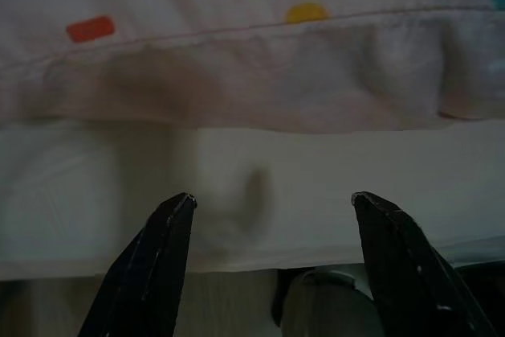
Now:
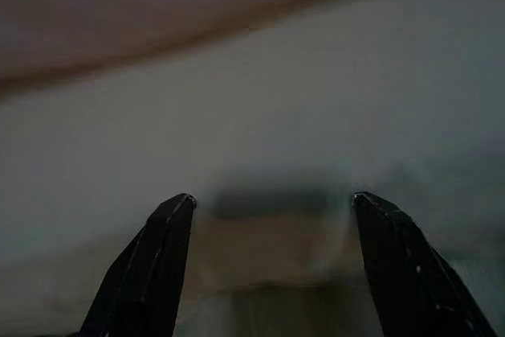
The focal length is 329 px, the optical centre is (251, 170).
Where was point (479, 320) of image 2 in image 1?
on the gripper
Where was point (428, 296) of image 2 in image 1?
on the gripper
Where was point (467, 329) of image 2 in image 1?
on the gripper
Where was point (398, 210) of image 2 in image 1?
on the gripper
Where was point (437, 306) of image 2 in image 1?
on the gripper
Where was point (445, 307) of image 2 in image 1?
on the gripper
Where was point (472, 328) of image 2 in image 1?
on the gripper
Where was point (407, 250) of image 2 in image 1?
on the gripper
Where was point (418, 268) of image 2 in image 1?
on the gripper
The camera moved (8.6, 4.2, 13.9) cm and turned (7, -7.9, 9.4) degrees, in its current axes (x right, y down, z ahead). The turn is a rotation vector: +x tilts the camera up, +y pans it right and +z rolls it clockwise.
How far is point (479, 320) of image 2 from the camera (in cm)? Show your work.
In image 1: it moves with the camera, so can't triangulate
Depth by eye ≈ 6.2 cm
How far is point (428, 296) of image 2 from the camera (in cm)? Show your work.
In image 1: it moves with the camera, so can't triangulate
Depth by eye ≈ 6.8 cm
